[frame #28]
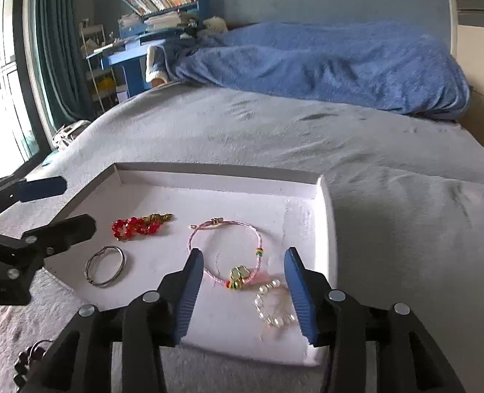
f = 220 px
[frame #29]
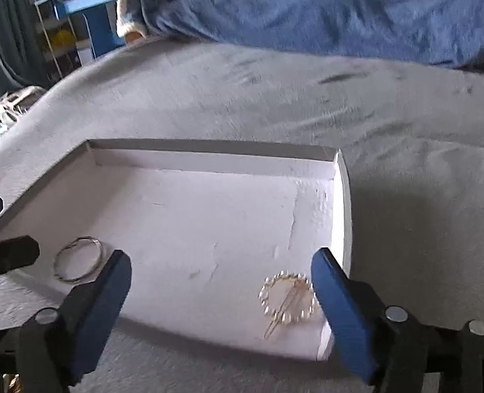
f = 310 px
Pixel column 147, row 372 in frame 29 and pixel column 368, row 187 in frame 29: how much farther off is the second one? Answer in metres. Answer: 0.12
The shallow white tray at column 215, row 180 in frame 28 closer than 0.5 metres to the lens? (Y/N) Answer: Y
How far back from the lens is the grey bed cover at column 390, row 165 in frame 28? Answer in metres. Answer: 0.32
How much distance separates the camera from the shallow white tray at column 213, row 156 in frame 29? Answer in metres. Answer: 0.30
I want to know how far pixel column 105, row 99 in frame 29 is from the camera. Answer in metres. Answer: 0.55
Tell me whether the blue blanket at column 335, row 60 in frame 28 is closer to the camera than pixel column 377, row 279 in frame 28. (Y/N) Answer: N
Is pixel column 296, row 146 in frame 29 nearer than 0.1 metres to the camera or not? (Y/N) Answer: N
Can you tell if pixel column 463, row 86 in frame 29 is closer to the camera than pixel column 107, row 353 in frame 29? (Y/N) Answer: N
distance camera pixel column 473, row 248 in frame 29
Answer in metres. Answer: 0.20
